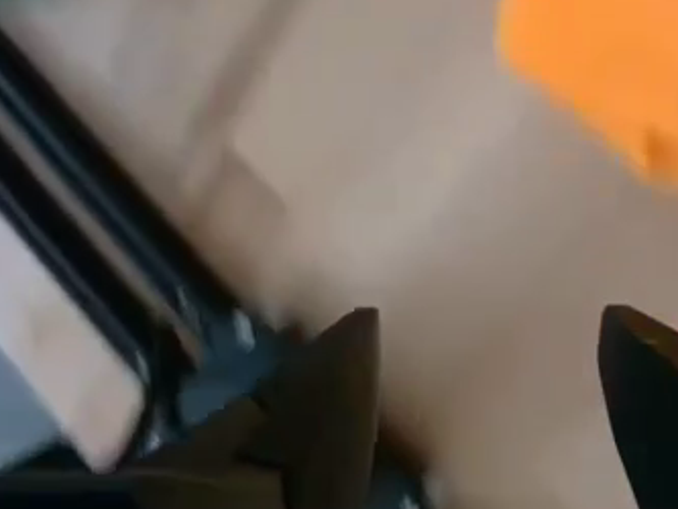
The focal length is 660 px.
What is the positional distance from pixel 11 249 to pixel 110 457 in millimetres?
140

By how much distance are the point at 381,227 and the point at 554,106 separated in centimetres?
8.8

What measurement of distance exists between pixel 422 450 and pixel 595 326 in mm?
103

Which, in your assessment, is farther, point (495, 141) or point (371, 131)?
point (371, 131)

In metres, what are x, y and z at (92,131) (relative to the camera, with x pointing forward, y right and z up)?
(0.358, -0.126, 0.064)

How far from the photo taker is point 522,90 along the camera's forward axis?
8.69 inches

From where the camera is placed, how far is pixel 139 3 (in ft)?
1.028

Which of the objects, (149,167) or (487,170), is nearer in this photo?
(487,170)

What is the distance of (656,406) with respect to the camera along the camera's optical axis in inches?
3.15

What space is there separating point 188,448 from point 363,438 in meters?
0.032

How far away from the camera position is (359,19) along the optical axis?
0.820 feet

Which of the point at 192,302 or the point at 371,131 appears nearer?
the point at 371,131

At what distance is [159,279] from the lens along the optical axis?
0.335 meters

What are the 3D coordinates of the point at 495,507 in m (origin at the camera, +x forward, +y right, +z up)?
(0.278, 0.067, -0.108)

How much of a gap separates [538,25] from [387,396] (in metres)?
0.169

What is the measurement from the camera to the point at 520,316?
0.246 metres

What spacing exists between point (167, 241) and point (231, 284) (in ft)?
0.123

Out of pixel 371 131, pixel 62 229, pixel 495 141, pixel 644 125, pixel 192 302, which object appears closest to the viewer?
pixel 644 125

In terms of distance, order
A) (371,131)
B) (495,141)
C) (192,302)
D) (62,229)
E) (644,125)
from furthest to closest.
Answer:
1. (62,229)
2. (192,302)
3. (371,131)
4. (495,141)
5. (644,125)

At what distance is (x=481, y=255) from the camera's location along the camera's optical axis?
249mm

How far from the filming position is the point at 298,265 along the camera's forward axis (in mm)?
303

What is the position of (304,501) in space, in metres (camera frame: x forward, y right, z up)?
(0.066, -0.003, -0.024)

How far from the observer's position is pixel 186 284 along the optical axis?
0.326 meters
